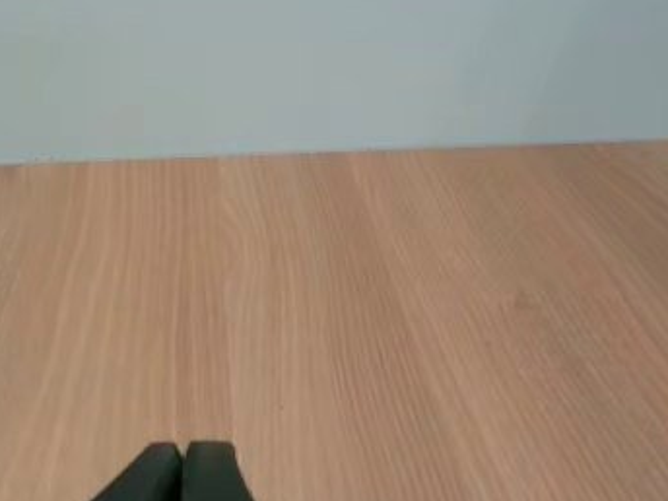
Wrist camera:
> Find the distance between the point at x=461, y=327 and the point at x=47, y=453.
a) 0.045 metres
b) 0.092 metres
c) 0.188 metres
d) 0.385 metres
c)
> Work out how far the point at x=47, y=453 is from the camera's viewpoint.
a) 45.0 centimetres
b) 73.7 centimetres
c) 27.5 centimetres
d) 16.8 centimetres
c)
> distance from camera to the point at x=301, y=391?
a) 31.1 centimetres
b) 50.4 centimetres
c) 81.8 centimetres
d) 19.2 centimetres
a)
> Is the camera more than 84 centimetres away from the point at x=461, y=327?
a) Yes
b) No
b)
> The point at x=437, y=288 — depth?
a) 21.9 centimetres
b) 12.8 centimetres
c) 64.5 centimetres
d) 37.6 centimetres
d)
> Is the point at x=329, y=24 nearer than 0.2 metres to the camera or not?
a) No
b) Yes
a)
